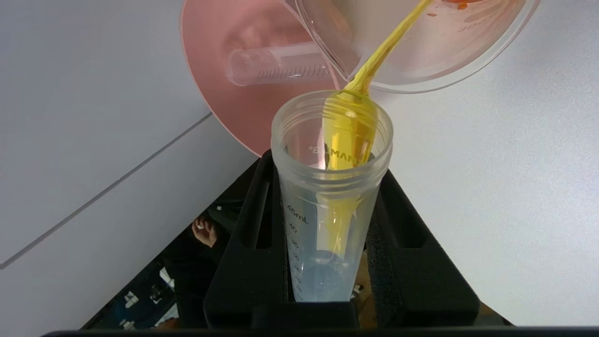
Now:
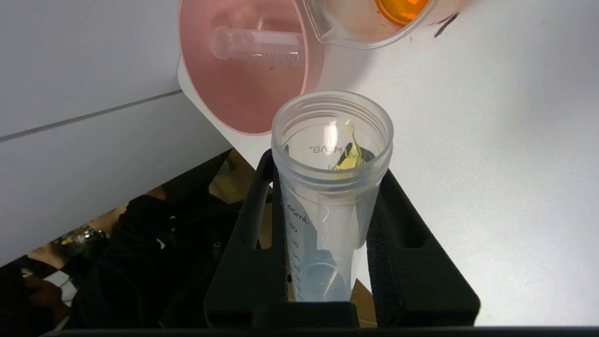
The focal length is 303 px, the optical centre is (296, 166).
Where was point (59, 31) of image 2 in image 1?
[82, 106]
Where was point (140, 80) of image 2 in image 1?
[174, 116]
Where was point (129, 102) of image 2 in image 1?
[171, 138]
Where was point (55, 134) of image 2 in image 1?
[116, 189]
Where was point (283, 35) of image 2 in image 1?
[304, 46]
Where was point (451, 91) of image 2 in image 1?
[548, 70]
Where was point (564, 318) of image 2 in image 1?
out of view
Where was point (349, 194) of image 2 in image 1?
moved
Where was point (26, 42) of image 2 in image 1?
[58, 128]
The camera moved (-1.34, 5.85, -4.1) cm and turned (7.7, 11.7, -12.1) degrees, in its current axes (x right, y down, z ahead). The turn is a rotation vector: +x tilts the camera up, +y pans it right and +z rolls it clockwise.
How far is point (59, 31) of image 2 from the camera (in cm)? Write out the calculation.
Same point in image 1: (82, 106)
Lens distortion: small
Corrected for the turn = (82, 106) rotated by (-7.7, -11.7, 12.1) degrees = (-1, 83)
Shift in x = -1 − 59 = -60 px
Pixels from centre = -1 − 296 = -297 px
Depth = (focal length × move right − pixels from centre × move ahead) ÷ shift = (303 × (-1.34) − (-297) × (-4.1)) ÷ (-60) = (-406.02 − 1217.7) ÷ (-60) = -1623.72 ÷ (-60) = 27.1 cm
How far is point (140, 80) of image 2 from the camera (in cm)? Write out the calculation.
Same point in image 1: (174, 116)
Lens distortion: small
Corrected for the turn = (174, 116) rotated by (-7.7, -11.7, 12.1) degrees = (109, 120)
Shift in y = 120 − 80 = 40 px
Pixels from centre = 120 − 166 = -46 px
Depth = (focal length × move down − pixels from centre × move ahead) ÷ shift = (303 × 5.85 − (-46) × (-4.1)) ÷ 40 = (1772.55 − 188.6) ÷ 40 = 1583.95 ÷ 40 = 39.6 cm
